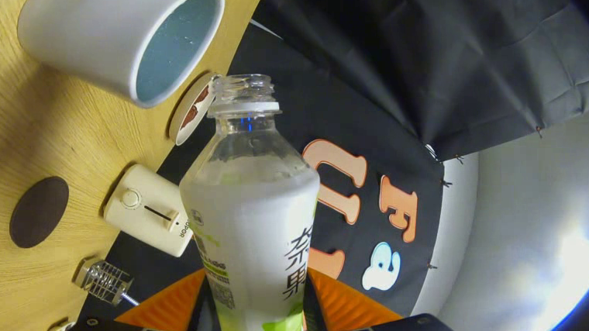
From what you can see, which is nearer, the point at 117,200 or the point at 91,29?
the point at 91,29

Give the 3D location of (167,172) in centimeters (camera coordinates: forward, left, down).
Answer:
(63.3, 34.4, 2.2)

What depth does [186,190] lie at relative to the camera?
0.087 m

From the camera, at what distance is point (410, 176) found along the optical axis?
4.106ft

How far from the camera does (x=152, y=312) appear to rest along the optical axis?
0.264ft

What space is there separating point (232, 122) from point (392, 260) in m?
1.141

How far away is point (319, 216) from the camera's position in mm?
852

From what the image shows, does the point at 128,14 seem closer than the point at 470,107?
Yes

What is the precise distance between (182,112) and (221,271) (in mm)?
429

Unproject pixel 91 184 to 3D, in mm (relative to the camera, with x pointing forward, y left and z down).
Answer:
(273, 282, 31)

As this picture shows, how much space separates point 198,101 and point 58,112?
1.224ft

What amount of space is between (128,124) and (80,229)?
0.701 ft

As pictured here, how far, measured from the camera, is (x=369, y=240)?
0.950m

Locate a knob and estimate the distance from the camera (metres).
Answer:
(131,199), 0.342 metres

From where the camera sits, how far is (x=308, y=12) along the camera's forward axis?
85.0cm

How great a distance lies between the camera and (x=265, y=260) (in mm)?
92

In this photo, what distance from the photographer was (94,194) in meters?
0.293

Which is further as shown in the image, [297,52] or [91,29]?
[297,52]
